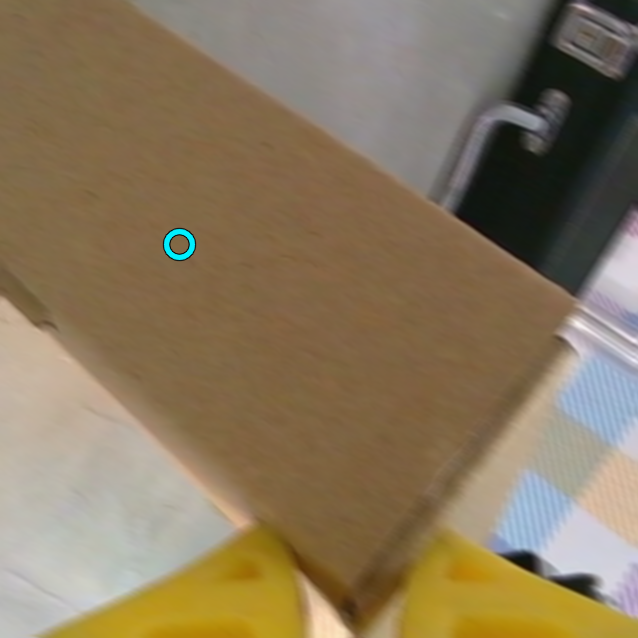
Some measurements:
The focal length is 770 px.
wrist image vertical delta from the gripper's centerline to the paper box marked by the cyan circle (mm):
up: 33
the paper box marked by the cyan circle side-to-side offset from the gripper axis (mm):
left: 22
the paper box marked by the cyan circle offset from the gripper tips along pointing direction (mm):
24
